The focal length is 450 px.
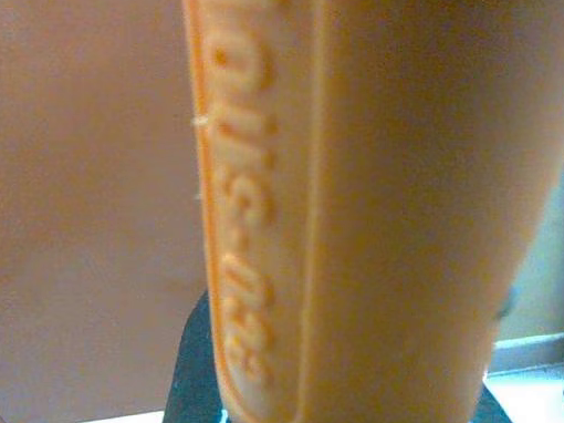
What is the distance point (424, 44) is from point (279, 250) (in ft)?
0.102

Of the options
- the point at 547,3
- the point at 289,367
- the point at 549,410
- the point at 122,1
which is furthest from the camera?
the point at 549,410

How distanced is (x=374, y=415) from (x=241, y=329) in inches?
0.93

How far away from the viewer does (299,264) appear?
6.1 cm

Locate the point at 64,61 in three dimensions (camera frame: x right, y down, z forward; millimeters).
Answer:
(-302, -209, 608)

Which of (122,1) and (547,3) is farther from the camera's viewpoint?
(122,1)

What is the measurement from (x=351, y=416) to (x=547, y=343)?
1.079 metres

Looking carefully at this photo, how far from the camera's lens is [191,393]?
7.9 cm

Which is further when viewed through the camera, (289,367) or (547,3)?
(289,367)

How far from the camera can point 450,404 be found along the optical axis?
0.068 metres

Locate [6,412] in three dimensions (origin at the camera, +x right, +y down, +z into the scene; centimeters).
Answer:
(-60.6, 44.2, 96.8)

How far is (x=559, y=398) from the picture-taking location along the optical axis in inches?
36.51

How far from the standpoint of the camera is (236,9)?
5.3cm

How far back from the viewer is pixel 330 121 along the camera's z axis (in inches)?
2.09

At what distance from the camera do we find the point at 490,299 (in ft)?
0.203

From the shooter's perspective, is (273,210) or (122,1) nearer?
(273,210)

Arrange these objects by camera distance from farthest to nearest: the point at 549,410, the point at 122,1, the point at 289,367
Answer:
the point at 549,410 → the point at 122,1 → the point at 289,367

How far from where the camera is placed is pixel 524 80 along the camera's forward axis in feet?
0.160

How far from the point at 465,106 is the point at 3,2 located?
690mm

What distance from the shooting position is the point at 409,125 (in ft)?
0.168

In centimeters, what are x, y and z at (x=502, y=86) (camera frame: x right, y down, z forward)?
(2.4, -1.3, 4.9)

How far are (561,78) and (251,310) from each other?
0.162 feet
